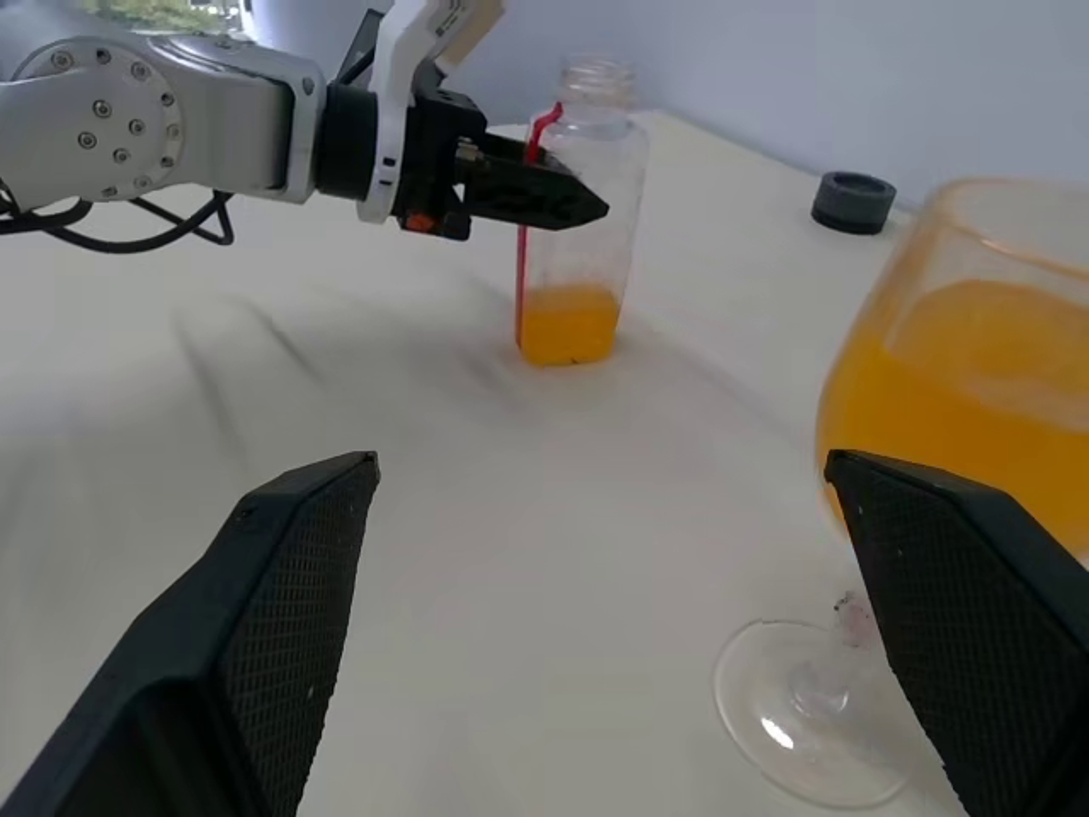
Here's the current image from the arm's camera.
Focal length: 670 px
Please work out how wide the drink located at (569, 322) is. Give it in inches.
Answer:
about 2.2 inches
